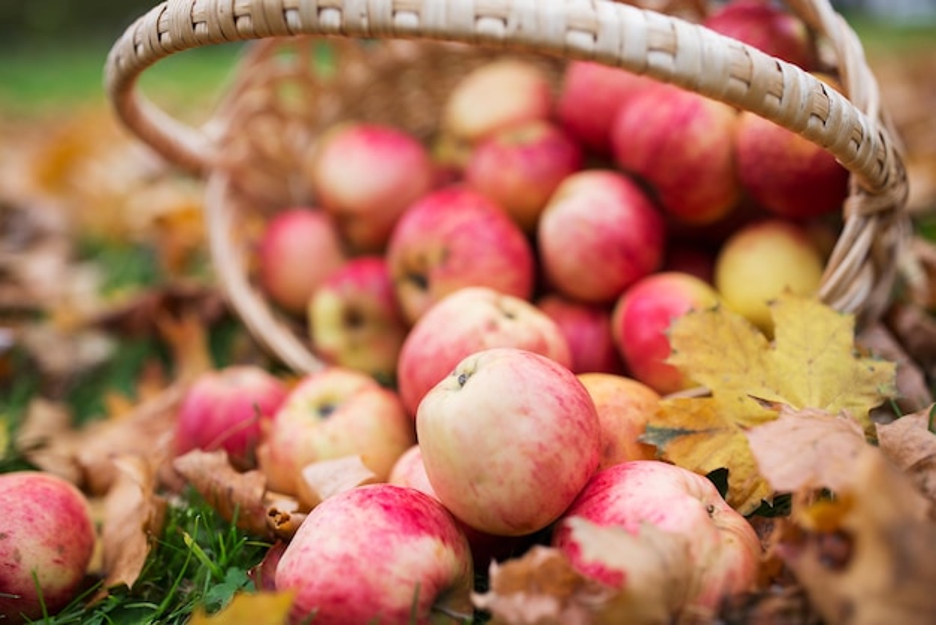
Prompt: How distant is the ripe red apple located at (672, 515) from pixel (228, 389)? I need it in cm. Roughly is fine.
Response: They're about 27 cm apart.

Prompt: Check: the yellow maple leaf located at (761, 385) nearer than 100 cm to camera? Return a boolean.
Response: true

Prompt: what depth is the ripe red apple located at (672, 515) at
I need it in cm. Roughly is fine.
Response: It's about 44 cm away.

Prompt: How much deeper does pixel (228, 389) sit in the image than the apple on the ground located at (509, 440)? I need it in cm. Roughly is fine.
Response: I'd say 17 cm.

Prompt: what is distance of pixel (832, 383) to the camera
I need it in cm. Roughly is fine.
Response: I'd estimate 51 cm.

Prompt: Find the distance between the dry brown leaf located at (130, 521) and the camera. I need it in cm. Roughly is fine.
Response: I'd estimate 54 cm.

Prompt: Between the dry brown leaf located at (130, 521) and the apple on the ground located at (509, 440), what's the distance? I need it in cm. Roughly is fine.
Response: Roughly 19 cm.

